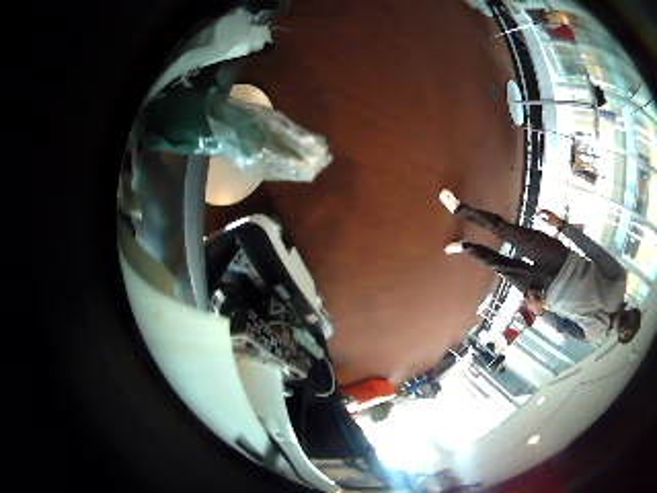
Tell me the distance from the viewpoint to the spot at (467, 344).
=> It's roughly 10.7 ft from the lens.
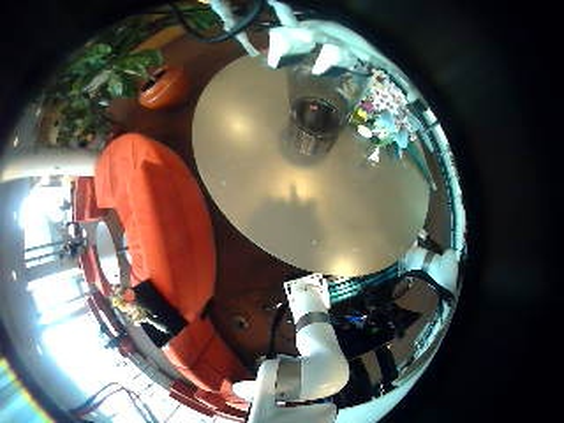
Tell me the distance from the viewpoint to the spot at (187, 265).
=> It's roughly 2.6 ft from the lens.
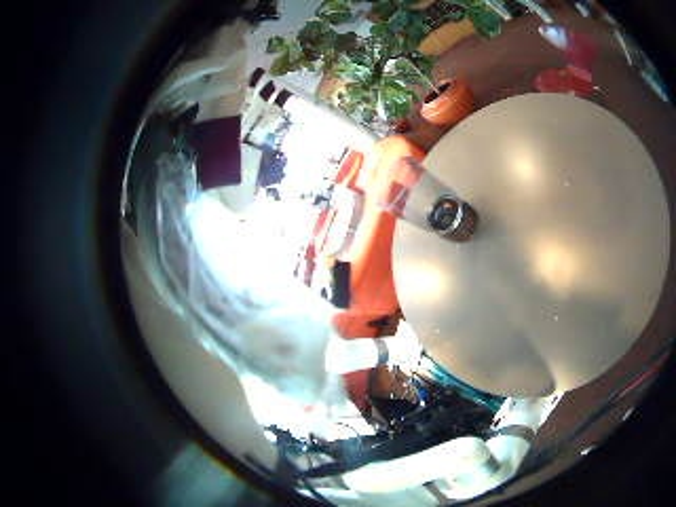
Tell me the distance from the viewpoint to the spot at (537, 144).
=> It's roughly 1.1 ft from the lens.
